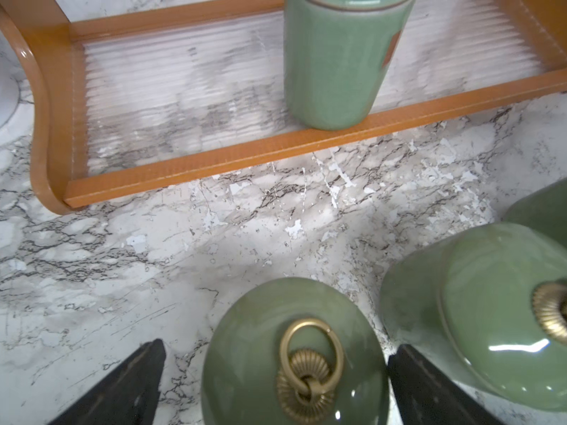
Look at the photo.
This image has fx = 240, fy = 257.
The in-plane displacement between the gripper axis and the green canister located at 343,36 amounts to 3.8 cm right and 11.2 cm up.
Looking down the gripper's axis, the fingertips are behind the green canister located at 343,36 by 9.6 cm.
